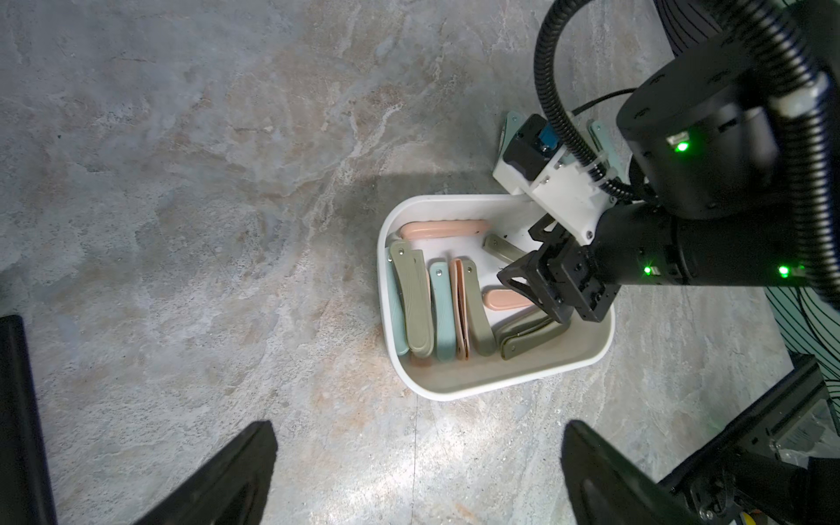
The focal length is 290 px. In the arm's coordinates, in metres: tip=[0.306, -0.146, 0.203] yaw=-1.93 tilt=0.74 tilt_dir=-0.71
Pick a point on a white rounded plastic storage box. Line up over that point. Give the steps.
White rounded plastic storage box: pixel (544, 359)
Where the gripper would land: (352, 370)
Gap right in the image ≈ 0.191 m
Gap up in the image ≈ 0.008 m
Image right, in the arm's axes = (cos(yaw), sin(yaw)) = (cos(-1.93), sin(-1.93)) = (-0.352, -0.936)
Image up, in the arm's axes = (-sin(yaw), cos(yaw)) = (0.936, -0.352)
Move = gap right * image right + gap up * image up = 0.191 * (-0.352, -0.936) + 0.008 * (0.936, -0.352) = (-0.060, -0.182) m
Goal = tip + move = (0.306, -0.146) + (-0.060, -0.182) = (0.246, -0.328) m
Length of the move = sqrt((-0.060)^2 + (-0.182)^2) = 0.192 m
Lined up to begin with (within 0.02 m)? 0.192 >= 0.02, so no
